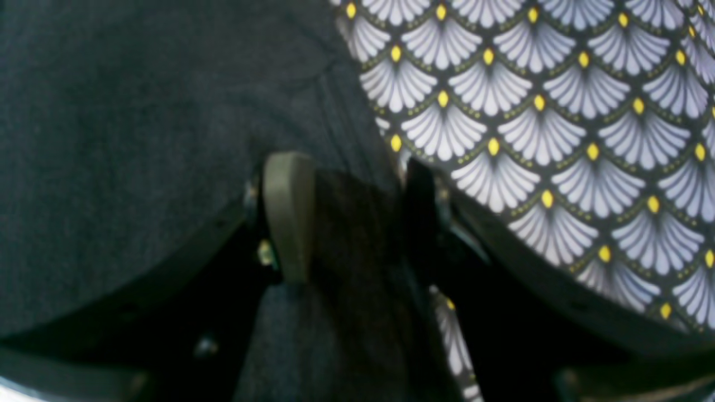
The surface at (314, 119) lies at roughly 12.5cm from the camera.
The range from the camera to the surface at (502, 86) is 12.5cm.
The distance between the lens and the surface at (383, 103) is 12.5cm.
The range from the camera to the surface at (431, 87) is 12.6cm.
From the lens, the surface at (413, 105) is about 12.5cm away.
Along the camera's viewing axis, the surface at (381, 46) is 12.9cm out.
Relative to the camera, the surface at (615, 75) sits at a depth of 12.4cm.
